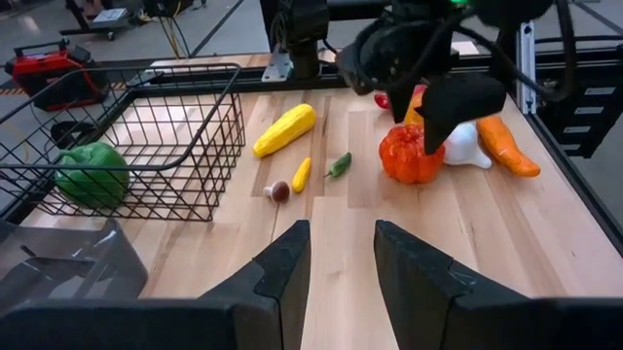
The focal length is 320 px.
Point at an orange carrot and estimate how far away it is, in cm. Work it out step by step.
Location: (506, 149)
Opposite edges: (494, 158), (515, 141)
Apparent span = √((515 − 494)² + (158 − 141)²) = 27 px
Physical span ≈ 3.3 cm
Depth = focal length × physical span ÷ apparent span = 320 × 3.3 ÷ 27 = 39.1 cm
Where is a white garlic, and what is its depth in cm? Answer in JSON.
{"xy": [466, 146], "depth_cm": 39.9}
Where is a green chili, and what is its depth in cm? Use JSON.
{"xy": [338, 164], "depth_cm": 43.3}
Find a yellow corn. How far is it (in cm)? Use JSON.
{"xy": [284, 128], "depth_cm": 48.0}
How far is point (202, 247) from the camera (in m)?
0.373
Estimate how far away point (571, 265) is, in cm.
31.2
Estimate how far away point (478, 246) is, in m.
0.337
